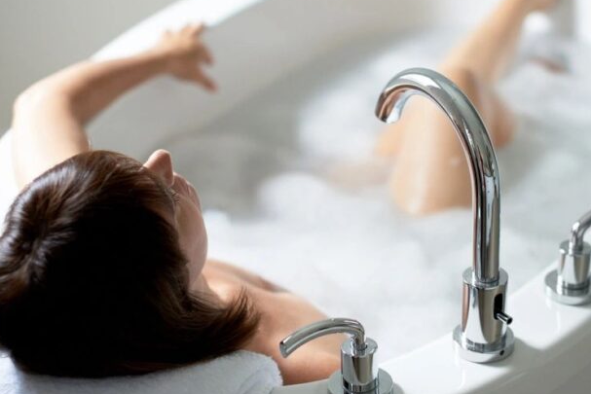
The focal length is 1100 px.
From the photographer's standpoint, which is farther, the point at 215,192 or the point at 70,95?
the point at 215,192

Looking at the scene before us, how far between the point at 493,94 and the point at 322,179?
13.8 inches

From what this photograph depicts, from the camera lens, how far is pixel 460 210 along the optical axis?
1.72 metres

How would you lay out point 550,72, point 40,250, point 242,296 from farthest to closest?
point 550,72
point 242,296
point 40,250

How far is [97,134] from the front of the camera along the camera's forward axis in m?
1.69

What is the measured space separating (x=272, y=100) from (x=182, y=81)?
29 centimetres

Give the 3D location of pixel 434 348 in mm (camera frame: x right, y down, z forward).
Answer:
(140, 153, 1105)

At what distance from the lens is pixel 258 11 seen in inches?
80.7

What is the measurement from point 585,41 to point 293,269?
982mm

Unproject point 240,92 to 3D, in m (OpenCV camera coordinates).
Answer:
(-0.11, -0.20, 2.09)

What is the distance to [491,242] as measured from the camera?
1.02m

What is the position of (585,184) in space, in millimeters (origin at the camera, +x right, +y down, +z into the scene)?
(493, -21, 1837)

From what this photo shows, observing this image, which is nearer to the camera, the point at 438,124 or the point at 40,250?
the point at 40,250

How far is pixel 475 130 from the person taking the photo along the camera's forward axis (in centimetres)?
95

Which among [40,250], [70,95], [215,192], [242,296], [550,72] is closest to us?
[40,250]

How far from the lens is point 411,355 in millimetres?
1098

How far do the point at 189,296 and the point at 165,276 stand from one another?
4cm

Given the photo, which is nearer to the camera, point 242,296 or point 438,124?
point 242,296

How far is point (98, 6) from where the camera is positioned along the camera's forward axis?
2.55m

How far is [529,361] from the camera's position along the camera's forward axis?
1.08 meters

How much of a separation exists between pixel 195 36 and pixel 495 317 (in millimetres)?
985

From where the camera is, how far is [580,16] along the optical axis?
2251 mm

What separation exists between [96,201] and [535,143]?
122 centimetres
